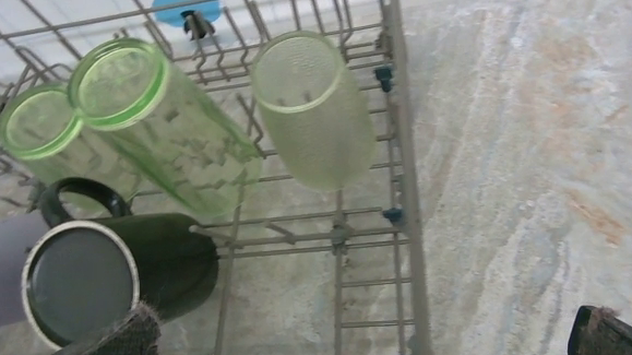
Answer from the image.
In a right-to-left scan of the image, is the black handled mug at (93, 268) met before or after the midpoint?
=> after
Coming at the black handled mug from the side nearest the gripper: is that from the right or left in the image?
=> right
